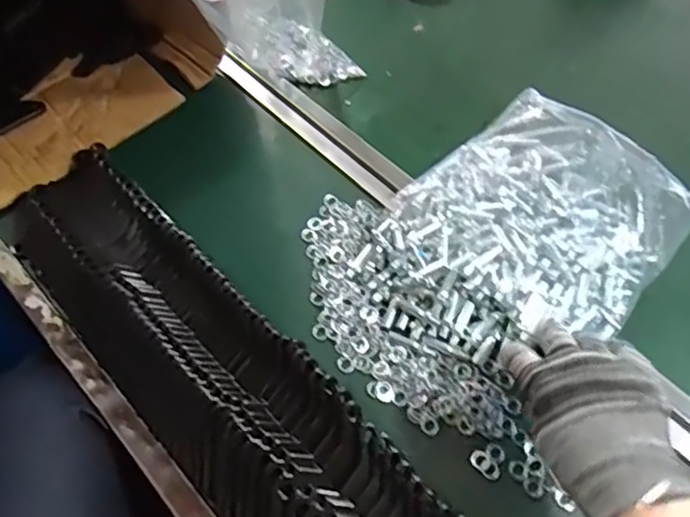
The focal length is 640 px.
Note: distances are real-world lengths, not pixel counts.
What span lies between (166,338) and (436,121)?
345 mm

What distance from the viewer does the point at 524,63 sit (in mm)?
696

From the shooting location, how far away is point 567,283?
1.679 ft

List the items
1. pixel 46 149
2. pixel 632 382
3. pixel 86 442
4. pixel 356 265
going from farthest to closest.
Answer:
pixel 46 149 → pixel 356 265 → pixel 86 442 → pixel 632 382

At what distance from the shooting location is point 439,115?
650 mm

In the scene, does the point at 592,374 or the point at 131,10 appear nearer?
the point at 592,374

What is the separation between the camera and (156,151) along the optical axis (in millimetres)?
620

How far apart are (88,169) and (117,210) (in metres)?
0.069

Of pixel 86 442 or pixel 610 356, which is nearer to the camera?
pixel 610 356

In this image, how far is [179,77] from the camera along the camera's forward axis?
0.662 metres

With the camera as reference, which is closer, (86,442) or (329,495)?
(329,495)

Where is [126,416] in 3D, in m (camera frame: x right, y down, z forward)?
(-0.163, 0.118, 0.480)

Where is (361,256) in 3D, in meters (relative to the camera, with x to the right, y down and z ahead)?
(0.013, -0.002, 0.546)

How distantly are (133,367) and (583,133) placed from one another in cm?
42.1

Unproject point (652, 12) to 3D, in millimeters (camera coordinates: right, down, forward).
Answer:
(343, -276, 727)

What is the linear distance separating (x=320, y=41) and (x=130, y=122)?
22.1cm

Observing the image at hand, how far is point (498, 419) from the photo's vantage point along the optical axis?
482mm

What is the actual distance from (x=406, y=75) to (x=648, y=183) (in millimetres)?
265

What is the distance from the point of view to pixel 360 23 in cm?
71.4

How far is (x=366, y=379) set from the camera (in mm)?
497

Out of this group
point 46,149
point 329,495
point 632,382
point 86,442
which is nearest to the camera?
point 632,382

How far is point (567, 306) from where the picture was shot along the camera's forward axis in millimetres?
503

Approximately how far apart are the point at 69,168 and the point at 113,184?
9.4cm
